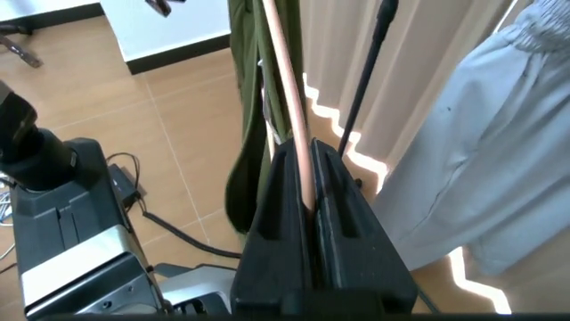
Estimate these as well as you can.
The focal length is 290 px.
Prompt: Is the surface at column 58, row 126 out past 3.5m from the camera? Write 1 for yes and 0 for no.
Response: 0

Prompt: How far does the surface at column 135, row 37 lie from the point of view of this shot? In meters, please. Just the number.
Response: 1.59

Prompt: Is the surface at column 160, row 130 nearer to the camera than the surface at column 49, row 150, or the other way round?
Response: surface at column 49, row 150

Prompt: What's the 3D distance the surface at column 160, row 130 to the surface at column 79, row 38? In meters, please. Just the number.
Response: 1.05

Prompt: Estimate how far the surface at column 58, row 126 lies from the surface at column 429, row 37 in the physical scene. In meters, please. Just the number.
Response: 1.66

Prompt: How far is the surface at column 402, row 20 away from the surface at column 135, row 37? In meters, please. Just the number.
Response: 1.45

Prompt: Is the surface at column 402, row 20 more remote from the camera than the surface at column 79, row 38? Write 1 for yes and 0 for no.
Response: 0

